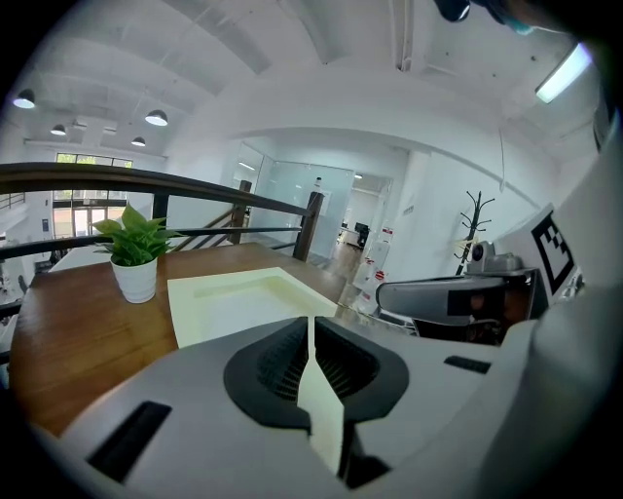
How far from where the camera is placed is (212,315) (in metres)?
0.262

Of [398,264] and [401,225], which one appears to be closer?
[398,264]

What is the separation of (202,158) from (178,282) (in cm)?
407.7

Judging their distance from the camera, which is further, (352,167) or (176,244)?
(352,167)

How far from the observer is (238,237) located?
2.542 m

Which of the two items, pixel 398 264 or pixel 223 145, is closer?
pixel 398 264

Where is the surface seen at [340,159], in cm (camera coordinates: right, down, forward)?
(73.0, -219.4, 332.7)

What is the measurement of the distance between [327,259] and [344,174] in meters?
2.224

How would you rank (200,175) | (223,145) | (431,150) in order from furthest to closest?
(200,175) → (223,145) → (431,150)

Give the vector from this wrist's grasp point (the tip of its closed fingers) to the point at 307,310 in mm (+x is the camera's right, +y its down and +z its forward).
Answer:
(-18, 113, 255)

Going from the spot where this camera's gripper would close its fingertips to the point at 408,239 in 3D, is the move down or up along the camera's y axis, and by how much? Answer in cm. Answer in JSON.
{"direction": "up", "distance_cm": 14.4}

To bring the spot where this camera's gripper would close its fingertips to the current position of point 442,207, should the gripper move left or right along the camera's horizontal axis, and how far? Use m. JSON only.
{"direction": "right", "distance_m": 1.461}

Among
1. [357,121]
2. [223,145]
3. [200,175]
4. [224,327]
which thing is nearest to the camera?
[224,327]

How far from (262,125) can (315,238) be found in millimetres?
2814

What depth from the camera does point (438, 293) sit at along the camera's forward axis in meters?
0.082

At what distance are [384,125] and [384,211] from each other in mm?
2157

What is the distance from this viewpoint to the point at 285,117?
1.790 meters

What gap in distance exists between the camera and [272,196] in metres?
4.185

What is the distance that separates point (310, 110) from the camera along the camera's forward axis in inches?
64.65

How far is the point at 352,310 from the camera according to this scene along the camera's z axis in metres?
1.747

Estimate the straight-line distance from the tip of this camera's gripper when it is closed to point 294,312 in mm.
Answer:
285

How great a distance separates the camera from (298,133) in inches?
74.73

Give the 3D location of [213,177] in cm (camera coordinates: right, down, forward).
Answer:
(-212.7, -151.0, 269.6)

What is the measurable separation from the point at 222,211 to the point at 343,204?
8.888 ft

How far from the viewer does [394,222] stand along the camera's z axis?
2.646m

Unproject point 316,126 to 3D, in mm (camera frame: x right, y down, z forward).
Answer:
(78, -1610, 1635)

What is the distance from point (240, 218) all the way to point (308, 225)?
1408mm
